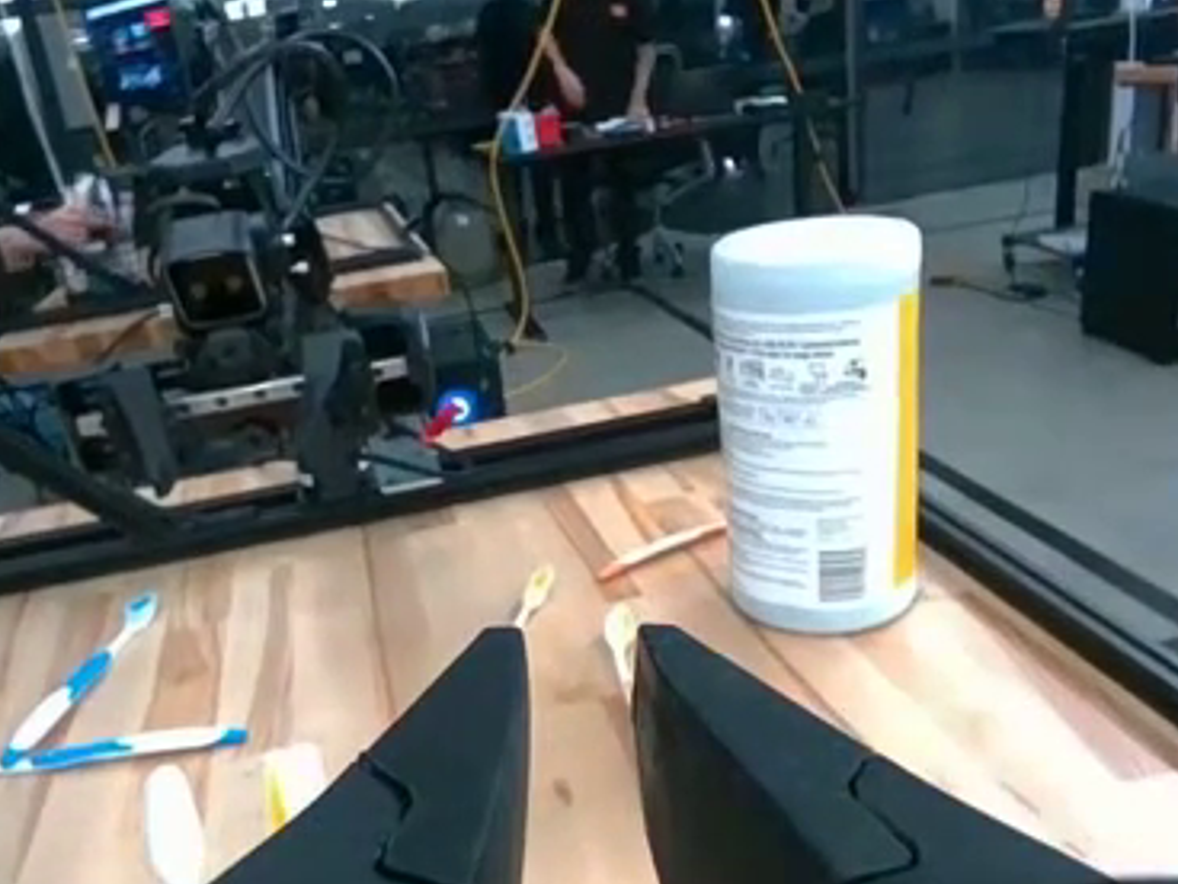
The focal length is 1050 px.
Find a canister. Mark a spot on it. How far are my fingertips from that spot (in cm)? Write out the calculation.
Where the fingertips would meet: at (597, 681), depth ≈ 10.9 cm
Canister: at (817, 421), depth ≈ 53.4 cm
Ahead = object depth - fingertip depth = 53.4 - 10.9 = 42.5 cm
Right of the fingertips ≈ 15.5 cm
Down from the fingertips ≈ -6.1 cm
Distance = √(ahead² + right² + down²) = √(42.5² + 15.5² + (-6.1)²) = 45.6 cm
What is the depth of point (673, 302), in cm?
430.3
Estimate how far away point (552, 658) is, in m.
0.60
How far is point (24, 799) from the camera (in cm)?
54.6
